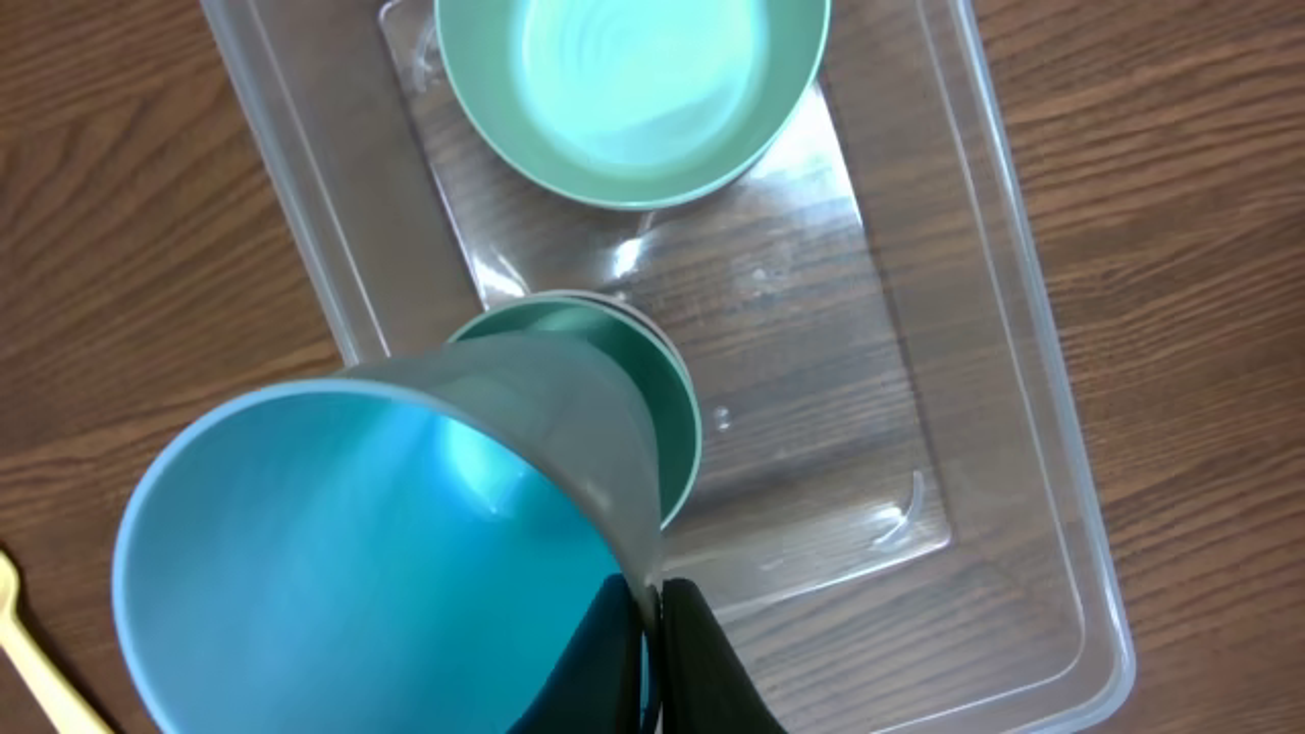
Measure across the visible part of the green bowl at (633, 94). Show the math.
Actual size ≈ 10.5 cm
Edges: (461, 105), (796, 105)
Size in pixels = 796 - 461 = 335 px
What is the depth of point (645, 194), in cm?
21.6
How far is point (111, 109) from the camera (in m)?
0.27
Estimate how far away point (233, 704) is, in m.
0.10
